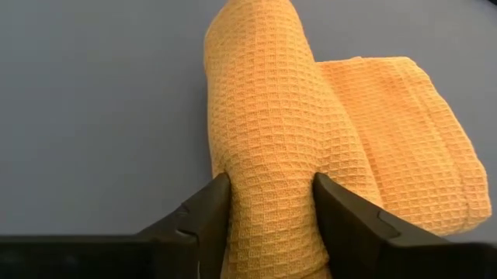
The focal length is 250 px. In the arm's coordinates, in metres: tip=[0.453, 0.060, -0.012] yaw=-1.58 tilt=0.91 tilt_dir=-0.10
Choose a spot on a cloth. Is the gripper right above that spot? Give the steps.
Cloth: pixel (334, 103)
Spot straight below the gripper: (273, 183)
Offset right in the picture ≈ 0.029 m
Offset up in the picture ≈ 0.037 m
Picture right, in the arm's axes = (cos(yaw), sin(yaw)) = (cos(-1.58), sin(-1.58)) = (-0.009, -1.000)
Picture up, in the arm's axes = (-sin(yaw), cos(yaw)) = (1.000, -0.009)
Move = offset right × picture right + offset up × picture up = 0.029 × (-0.009, -1.000) + 0.037 × (1.000, -0.009) = (0.037, -0.029) m
Target = tip + move = (0.453, 0.060) + (0.037, -0.029) = (0.490, 0.031) m
Distance to move = √(0.037² + (-0.029)²) = 0.047 m
Lined up (within 0.02 m)? 0.047 ≥ 0.02, so no
